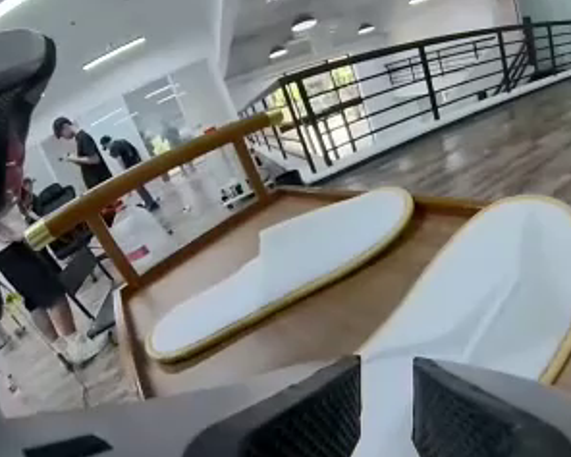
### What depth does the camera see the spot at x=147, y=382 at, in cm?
Looks like 22.9 cm.

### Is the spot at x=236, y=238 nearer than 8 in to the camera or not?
no

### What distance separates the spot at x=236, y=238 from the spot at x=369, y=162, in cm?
Looks like 253.3 cm.

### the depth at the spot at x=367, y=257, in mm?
240 mm from the camera.

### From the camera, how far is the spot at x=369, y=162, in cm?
Close to 270.9 cm.

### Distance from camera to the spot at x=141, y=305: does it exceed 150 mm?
yes

